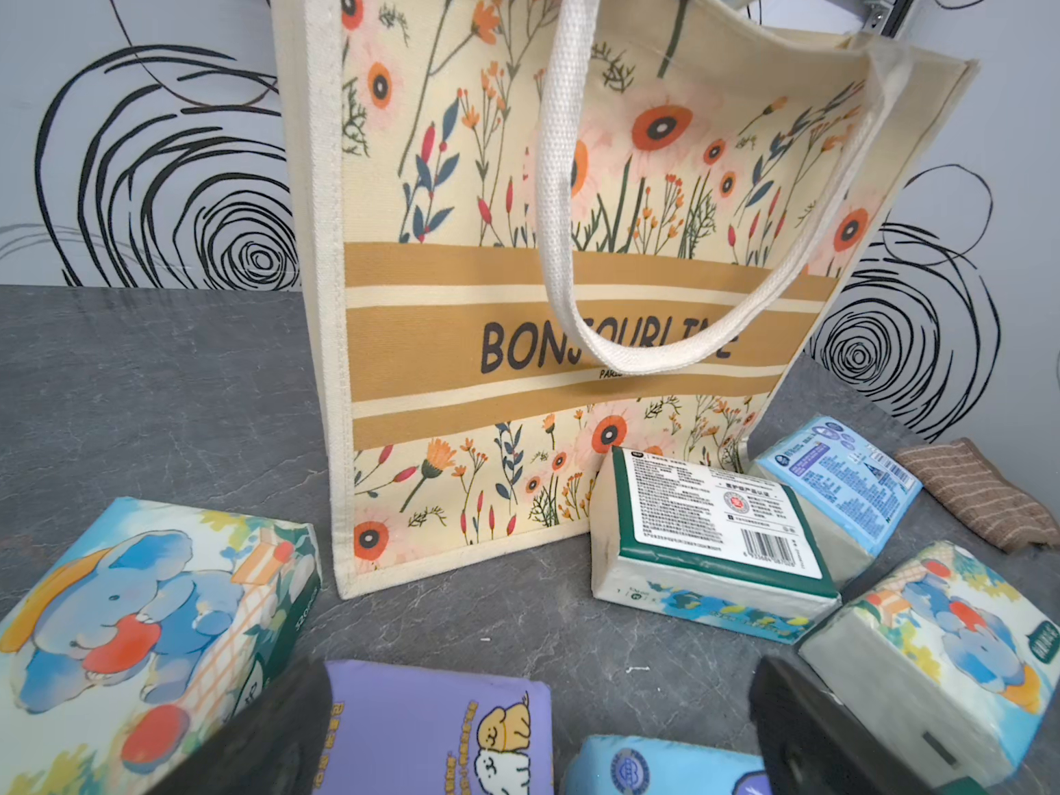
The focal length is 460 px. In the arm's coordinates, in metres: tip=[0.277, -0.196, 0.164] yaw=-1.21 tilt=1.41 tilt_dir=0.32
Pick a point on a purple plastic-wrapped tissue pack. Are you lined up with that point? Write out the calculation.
Purple plastic-wrapped tissue pack: at (429, 737)
Where the gripper would land if lowered straight down: below the image
Error right in the image ≈ -0.017 m
Error up in the image ≈ 0.025 m
Image right, in the arm's axes = (cos(yaw), sin(yaw)) = (cos(-1.21), sin(-1.21)) = (0.353, -0.936)
Image up, in the arm's axes = (-sin(yaw), cos(yaw)) = (0.936, 0.353)
Move = error right * image right + error up * image up = -0.017 * (0.353, -0.936) + 0.025 * (0.936, 0.353) = (0.017, 0.025) m
New position = tip + move = (0.277, -0.196) + (0.017, 0.025) = (0.294, -0.171) m
Length of the move = sqrt(0.017^2 + 0.025^2) = 0.030 m
Lined up (within 0.02 m)? 0.030 >= 0.02, so no
